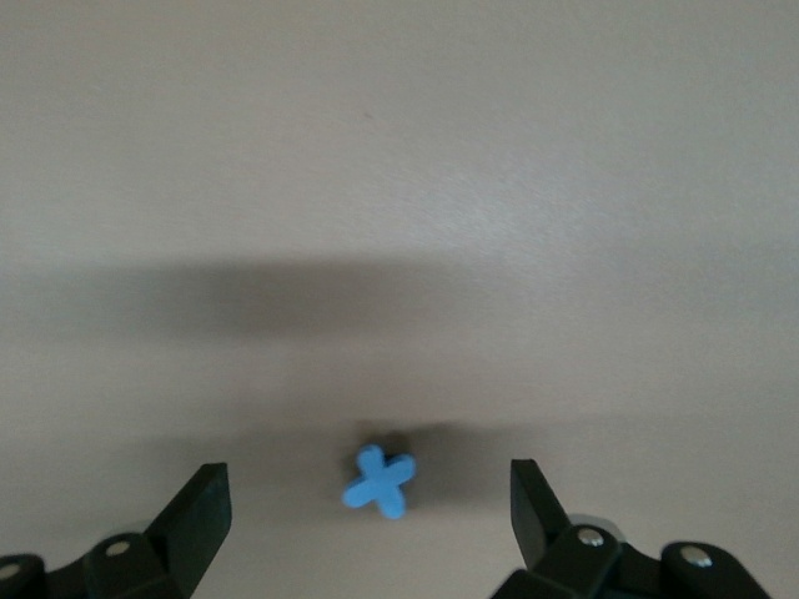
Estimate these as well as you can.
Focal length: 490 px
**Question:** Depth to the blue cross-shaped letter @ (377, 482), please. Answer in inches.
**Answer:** ~7.3 inches.

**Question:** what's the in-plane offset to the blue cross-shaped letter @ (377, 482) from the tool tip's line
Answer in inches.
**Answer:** 0.1 inches to the right and 0.5 inches down.

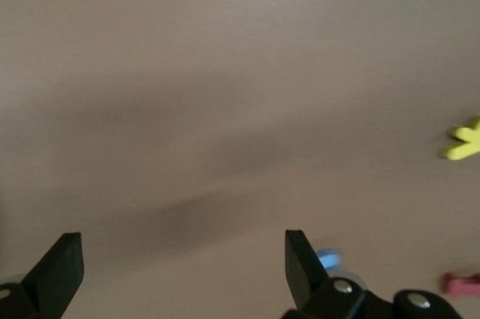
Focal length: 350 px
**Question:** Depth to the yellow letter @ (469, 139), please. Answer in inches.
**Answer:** ~9.2 inches.

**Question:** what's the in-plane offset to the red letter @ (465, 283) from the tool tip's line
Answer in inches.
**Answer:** 8.1 inches to the right and 3.1 inches down.

